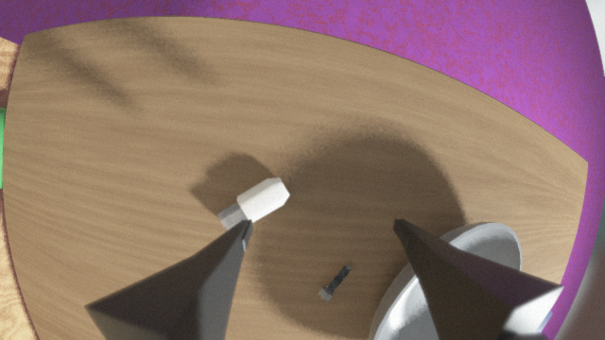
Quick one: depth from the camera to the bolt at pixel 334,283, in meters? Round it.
approximately 0.15m

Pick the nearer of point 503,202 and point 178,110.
point 178,110

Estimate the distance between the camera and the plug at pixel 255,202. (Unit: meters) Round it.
approximately 0.13m

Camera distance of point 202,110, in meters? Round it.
approximately 0.14m

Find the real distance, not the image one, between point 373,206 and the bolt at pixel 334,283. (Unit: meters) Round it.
approximately 0.06m

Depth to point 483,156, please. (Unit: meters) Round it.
approximately 0.17m

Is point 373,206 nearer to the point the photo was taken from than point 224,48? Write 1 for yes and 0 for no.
0

